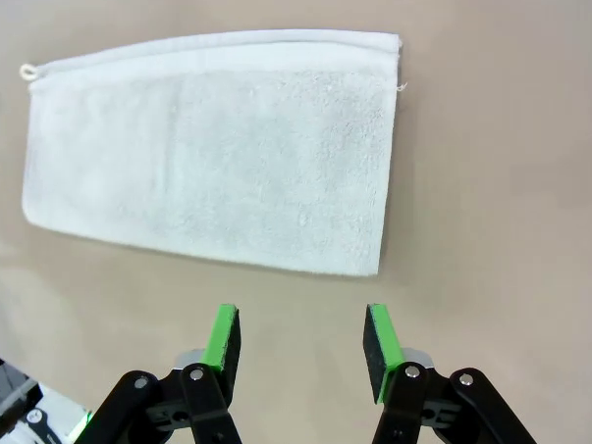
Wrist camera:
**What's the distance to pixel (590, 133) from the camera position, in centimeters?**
Approximately 19 centimeters.

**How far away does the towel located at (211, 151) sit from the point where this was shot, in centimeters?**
26 centimeters, roughly.

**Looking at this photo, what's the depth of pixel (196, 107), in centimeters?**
Maybe 26 centimeters.

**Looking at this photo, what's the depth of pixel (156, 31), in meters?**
Estimated at 0.25 meters.

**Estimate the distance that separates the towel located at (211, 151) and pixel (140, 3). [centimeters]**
roughly 16 centimeters

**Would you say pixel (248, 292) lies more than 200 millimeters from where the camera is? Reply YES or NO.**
YES

